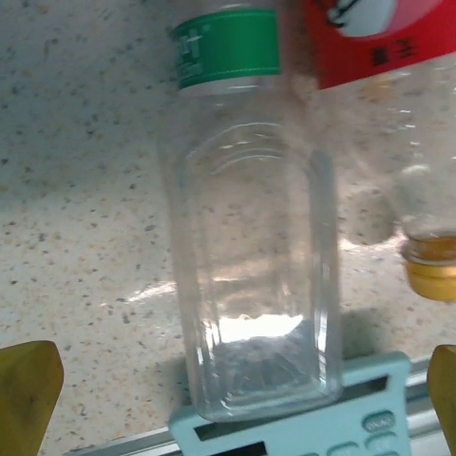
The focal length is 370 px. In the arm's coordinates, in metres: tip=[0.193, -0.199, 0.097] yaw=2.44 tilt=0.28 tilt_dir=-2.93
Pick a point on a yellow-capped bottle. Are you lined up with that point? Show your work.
Yellow-capped bottle: pixel (437, 161)
Where the gripper would land: (214, 256)
Error right in the picture ≈ 0.108 m
Error up in the picture ≈ 0.043 m
Picture right, in the arm's axes = (cos(yaw), sin(yaw)) = (cos(2.44), sin(2.44)) = (-0.764, 0.645)
Picture up, in the arm's axes = (-sin(yaw), cos(yaw)) = (-0.645, -0.764)
Move = error right * picture right + error up * picture up = 0.108 * (-0.764, 0.645) + 0.043 * (-0.645, -0.764) = (-0.110, 0.037) m
Target = tip + move = (0.193, -0.199) + (-0.110, 0.037) = (0.083, -0.162) m
Distance to move = sqrt((-0.110)^2 + 0.037^2) = 0.116 m
Lined up (within 0.02 m)? 0.116 >= 0.02, so no
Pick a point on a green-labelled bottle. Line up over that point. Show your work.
Green-labelled bottle: pixel (252, 256)
Where the gripper would land: (214, 256)
Error right in the picture ≈ 0.019 m
Error up in the picture ≈ -0.001 m
Picture right, in the arm's axes = (cos(yaw), sin(yaw)) = (cos(2.44), sin(2.44)) = (-0.764, 0.645)
Picture up, in the arm's axes = (-sin(yaw), cos(yaw)) = (-0.645, -0.764)
Move = error right * picture right + error up * picture up = 0.019 * (-0.764, 0.645) + (-0.001) * (-0.645, -0.764) = (-0.014, 0.013) m
Target = tip + move = (0.193, -0.199) + (-0.014, 0.013) = (0.179, -0.186) m
Distance to move = sqrt((-0.014)^2 + 0.013^2) = 0.019 m
Lined up to begin with (within 0.02 m)? 0.019 < 0.02, so yes
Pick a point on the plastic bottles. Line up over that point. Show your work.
Plastic bottles: pixel (252, 285)
Where the gripper would land: (214, 256)
Error right in the picture ≈ 0.019 m
Error up in the picture ≈ -0.016 m
Picture right, in the arm's axes = (cos(yaw), sin(yaw)) = (cos(2.44), sin(2.44)) = (-0.764, 0.645)
Picture up, in the arm's axes = (-sin(yaw), cos(yaw)) = (-0.645, -0.764)
Move = error right * picture right + error up * picture up = 0.019 * (-0.764, 0.645) + (-0.016) * (-0.645, -0.764) = (-0.004, 0.024) m
Target = tip + move = (0.193, -0.199) + (-0.004, 0.024) = (0.189, -0.175) m
Distance to move = sqrt((-0.004)^2 + 0.024^2) = 0.024 m
Lined up to begin with (within 0.02 m)? 0.024 >= 0.02, so no
